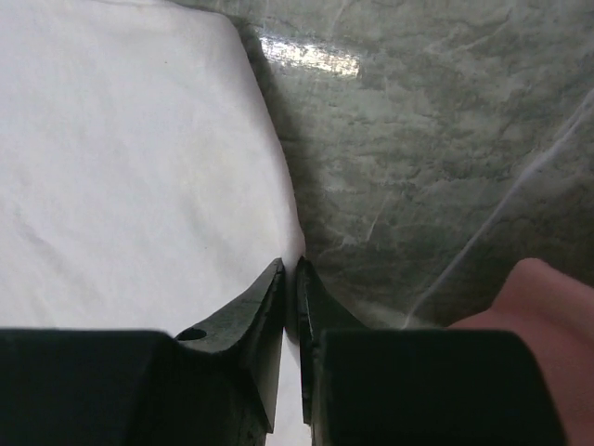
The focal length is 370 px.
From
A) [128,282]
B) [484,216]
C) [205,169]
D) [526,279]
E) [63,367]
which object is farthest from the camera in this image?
[128,282]

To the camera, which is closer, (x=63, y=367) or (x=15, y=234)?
(x=63, y=367)

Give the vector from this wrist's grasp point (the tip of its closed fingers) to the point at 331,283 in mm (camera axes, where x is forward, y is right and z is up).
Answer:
(4, 17, -8)

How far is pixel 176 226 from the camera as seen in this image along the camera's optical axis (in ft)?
0.55

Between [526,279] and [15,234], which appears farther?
[15,234]

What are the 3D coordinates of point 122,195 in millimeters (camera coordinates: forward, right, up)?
(173, -87, 12)

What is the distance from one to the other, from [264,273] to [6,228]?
0.618 feet

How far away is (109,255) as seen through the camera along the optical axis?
19.2cm

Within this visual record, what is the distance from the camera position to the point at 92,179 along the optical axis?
17.6 centimetres

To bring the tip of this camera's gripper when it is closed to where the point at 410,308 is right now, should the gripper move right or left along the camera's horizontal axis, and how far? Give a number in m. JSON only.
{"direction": "right", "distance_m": 0.048}

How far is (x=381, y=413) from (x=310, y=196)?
115 mm

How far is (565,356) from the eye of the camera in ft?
0.30

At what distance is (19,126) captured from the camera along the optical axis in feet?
0.59

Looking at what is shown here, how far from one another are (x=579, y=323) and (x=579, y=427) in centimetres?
2.4

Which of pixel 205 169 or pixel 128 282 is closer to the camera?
pixel 205 169

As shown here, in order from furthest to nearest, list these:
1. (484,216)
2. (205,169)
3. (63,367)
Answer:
(205,169) → (484,216) → (63,367)

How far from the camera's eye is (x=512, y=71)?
10.5 cm

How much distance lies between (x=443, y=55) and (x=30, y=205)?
8.52 inches

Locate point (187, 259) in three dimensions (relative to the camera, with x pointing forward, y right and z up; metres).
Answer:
(0.174, -0.056, -0.018)

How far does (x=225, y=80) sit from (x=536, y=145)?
0.10m

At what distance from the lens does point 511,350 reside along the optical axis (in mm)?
33

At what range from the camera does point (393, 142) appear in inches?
4.87

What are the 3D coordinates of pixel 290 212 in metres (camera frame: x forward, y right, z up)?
(0.141, -0.006, 0.003)

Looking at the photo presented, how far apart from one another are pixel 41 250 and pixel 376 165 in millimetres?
200

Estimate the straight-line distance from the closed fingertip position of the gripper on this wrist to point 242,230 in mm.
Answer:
26

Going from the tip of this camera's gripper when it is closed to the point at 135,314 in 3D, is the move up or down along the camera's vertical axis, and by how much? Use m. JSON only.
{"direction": "down", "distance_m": 0.034}

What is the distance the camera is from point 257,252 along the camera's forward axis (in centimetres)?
15.7
